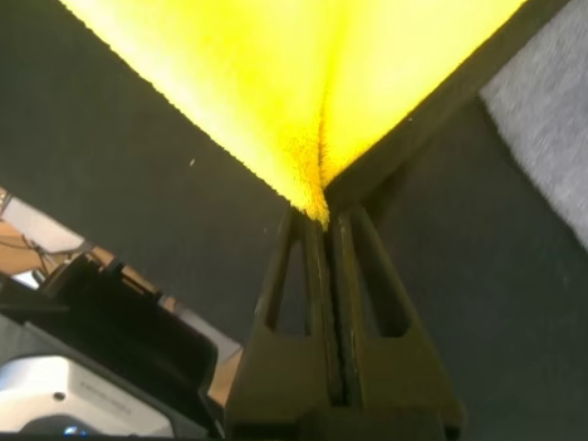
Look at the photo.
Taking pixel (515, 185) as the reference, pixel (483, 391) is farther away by 6.8 centimetres.
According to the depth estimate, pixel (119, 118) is 19.8 centimetres from the camera.
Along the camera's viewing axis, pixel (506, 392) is 26.7 centimetres out.
